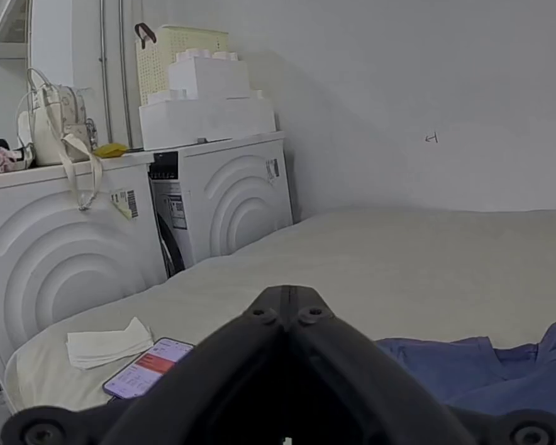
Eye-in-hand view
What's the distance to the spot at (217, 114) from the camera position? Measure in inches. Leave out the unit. 47.7
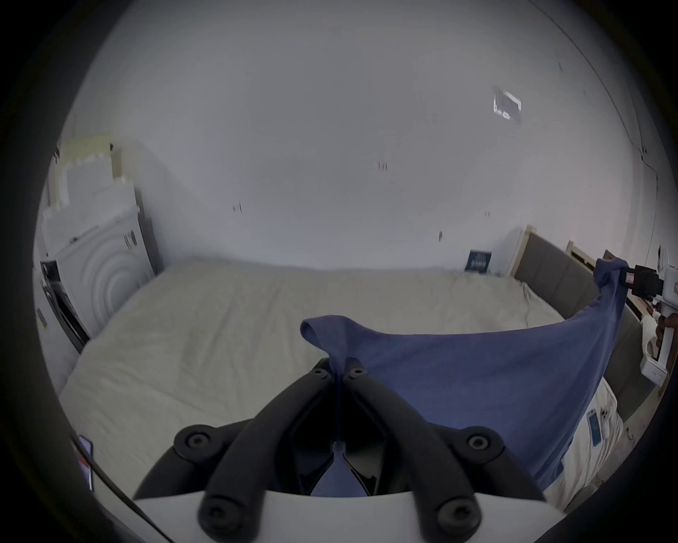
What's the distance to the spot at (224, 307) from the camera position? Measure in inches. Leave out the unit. 24.3
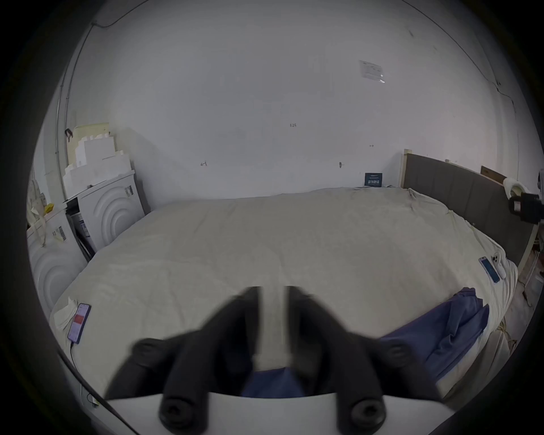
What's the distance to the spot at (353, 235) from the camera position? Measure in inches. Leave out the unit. 21.7
